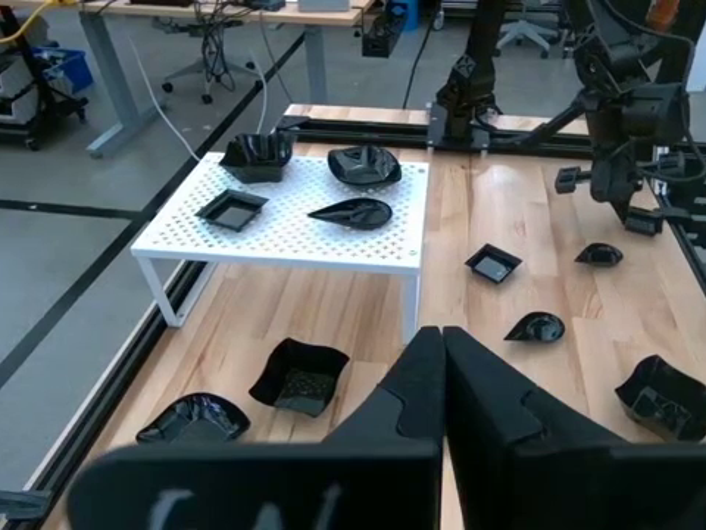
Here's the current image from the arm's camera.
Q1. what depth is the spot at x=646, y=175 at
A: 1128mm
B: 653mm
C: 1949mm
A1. B

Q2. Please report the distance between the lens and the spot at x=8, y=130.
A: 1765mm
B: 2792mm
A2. B

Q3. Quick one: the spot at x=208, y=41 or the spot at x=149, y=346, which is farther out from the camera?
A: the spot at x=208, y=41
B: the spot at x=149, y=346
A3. A

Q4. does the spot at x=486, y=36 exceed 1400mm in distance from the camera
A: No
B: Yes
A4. A

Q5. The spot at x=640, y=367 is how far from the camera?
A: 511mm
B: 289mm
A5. A

